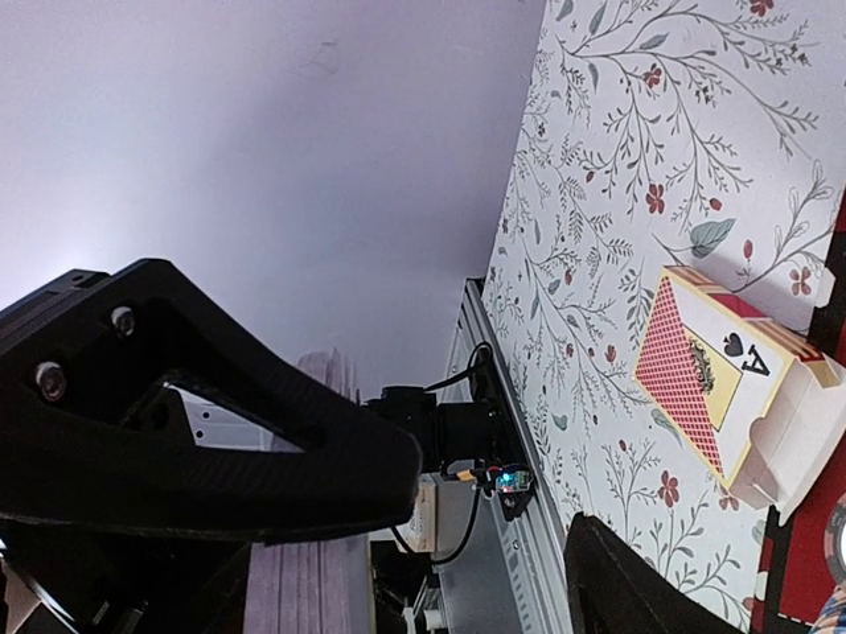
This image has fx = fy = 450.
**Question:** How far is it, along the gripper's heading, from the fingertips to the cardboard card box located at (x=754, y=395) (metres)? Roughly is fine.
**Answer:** 0.05m more.

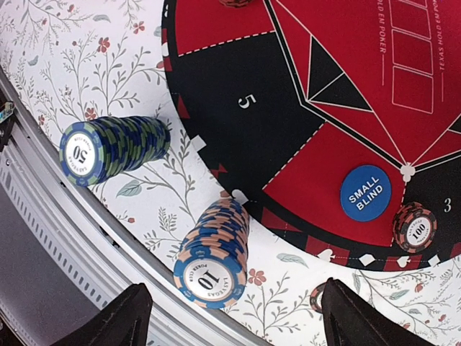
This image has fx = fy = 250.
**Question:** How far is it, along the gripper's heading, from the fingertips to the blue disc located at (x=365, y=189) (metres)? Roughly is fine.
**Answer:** 0.10m more.

